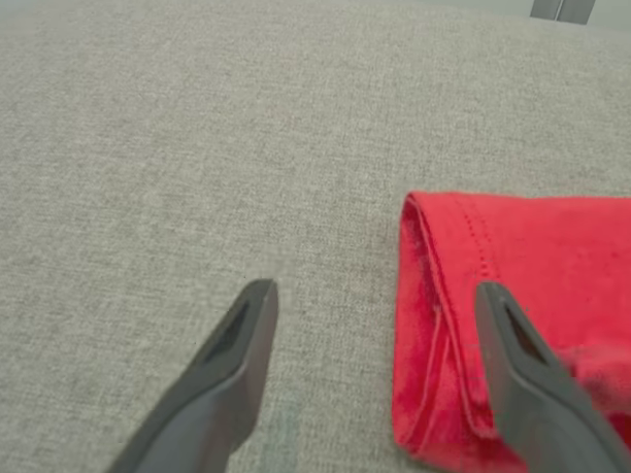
I'm trying to figure out if the stitched red hem at (423, 329) or the spot at (101, 49) is closer to the camera. Which?
Answer:
The stitched red hem at (423, 329) sits closer.
Need depth of the spot at (156, 78) from the camera. Measure in centimetres.
Answer:
Estimated at 25.2 centimeters.
Give me the range from the camera to the spot at (556, 9). Measure in centimetres.
Answer:
I'd estimate 61.4 centimeters.
How far is the stitched red hem at (423, 329) from the spot at (156, 78), in centimetres?
Answer:
Estimated: 18.5 centimeters.
Which is farther away in this picture, the spot at (539, 78) or the spot at (515, 425)?
Answer:
The spot at (539, 78) sits farther back.
Quick check: how far is the spot at (515, 425) from the spot at (256, 335), in centimetres?
Answer:
Around 4.7 centimeters.
Which one is closer up, the spot at (256, 335) or the spot at (494, 263)?
Answer:
The nearer one is the spot at (256, 335).
How far is the spot at (101, 49) from the spot at (539, 78), in centimetres?
Answer:
I'd say 23.1 centimeters.
